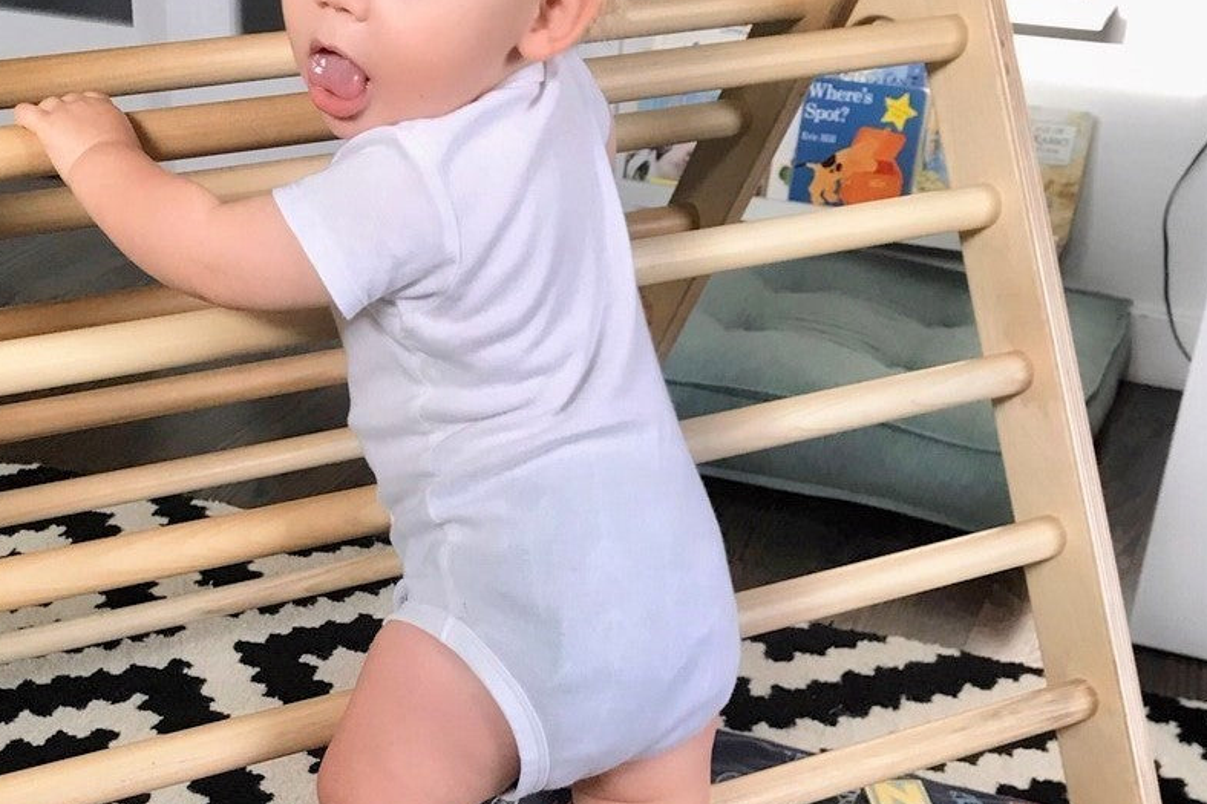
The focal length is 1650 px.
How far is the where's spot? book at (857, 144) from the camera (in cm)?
272.9
